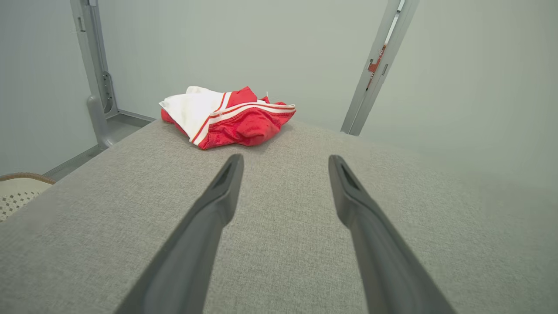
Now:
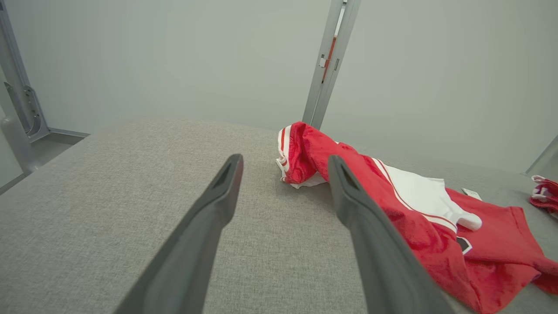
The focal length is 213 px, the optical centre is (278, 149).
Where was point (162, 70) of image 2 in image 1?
[220, 66]
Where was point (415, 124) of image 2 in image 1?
[462, 137]
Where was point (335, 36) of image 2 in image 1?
[385, 44]
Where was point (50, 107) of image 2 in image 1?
[122, 91]
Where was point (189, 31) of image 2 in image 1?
[248, 32]
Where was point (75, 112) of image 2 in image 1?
[142, 97]
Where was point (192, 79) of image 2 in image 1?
[245, 75]
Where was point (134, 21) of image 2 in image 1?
[201, 21]
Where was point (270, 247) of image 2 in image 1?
[319, 217]
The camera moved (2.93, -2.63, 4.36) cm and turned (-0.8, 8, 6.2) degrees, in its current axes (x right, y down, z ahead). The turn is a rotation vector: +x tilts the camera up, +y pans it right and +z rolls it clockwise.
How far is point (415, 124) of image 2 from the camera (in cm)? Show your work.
Same point in image 1: (462, 137)
Lens distortion: small
Corrected for the turn = (462, 137) rotated by (0.8, -8, -6.2) degrees = (413, 119)
Parallax in y = 119 - 124 = -5 px, too small to triangulate
Estimated depth ≈ 75.6 cm
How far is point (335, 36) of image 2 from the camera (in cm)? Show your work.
Same point in image 1: (385, 44)
Lens distortion: small
Corrected for the turn = (385, 44) rotated by (0.8, -8, -6.2) degrees = (339, 37)
Parallax in x = 339 - 335 = 4 px, too small to triangulate
Estimated depth ≈ 62.7 cm
